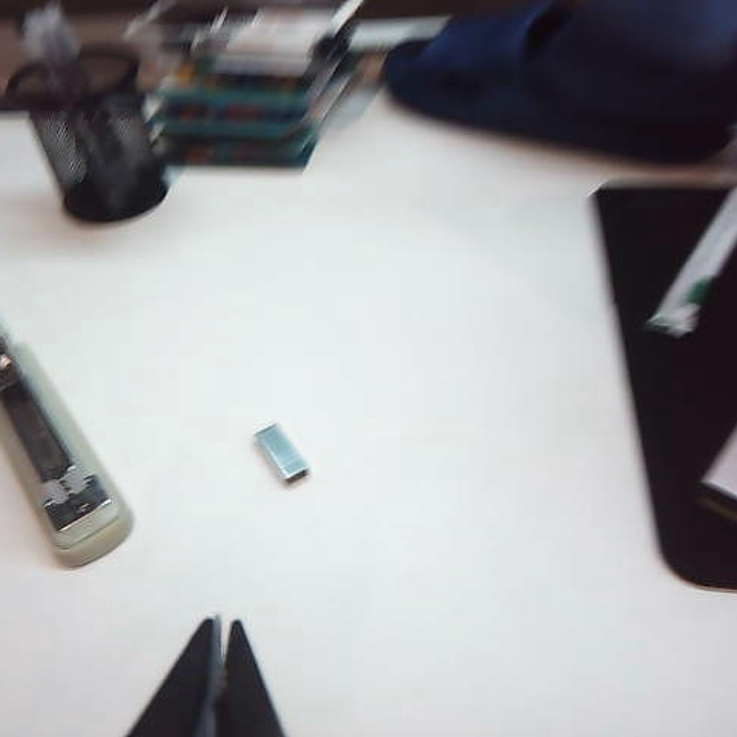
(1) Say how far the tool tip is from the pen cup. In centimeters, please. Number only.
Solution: 43.4
